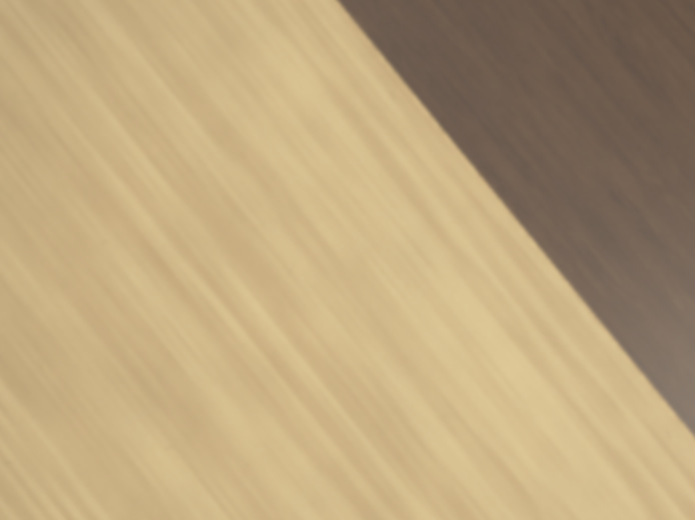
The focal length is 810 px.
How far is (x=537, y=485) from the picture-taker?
27.3 cm

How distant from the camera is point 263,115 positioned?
0.961 ft

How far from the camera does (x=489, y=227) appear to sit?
29.0cm

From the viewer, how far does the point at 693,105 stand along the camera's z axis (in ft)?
3.59

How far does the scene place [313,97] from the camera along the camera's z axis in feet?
0.97

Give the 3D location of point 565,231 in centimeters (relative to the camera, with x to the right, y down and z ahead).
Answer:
(28.0, -3.6, 105.2)

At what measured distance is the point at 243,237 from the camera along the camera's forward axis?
284mm

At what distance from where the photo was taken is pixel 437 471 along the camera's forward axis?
272mm

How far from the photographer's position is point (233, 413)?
27.2cm

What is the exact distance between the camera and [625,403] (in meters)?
0.28
